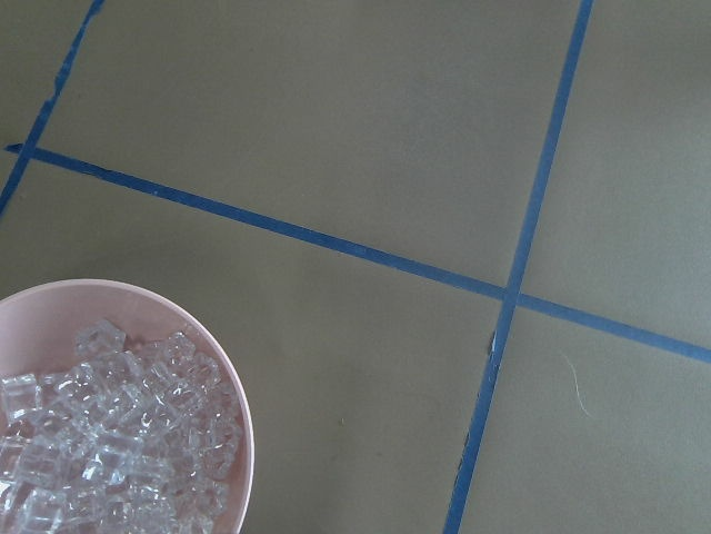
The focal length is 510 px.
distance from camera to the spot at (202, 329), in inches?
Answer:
11.8 in
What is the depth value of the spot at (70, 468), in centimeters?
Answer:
32.2 cm
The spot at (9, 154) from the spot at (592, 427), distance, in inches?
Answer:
19.6 in
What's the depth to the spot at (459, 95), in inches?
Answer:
16.6 in
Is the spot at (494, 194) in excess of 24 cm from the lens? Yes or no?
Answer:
yes
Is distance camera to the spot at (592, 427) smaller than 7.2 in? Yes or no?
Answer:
no
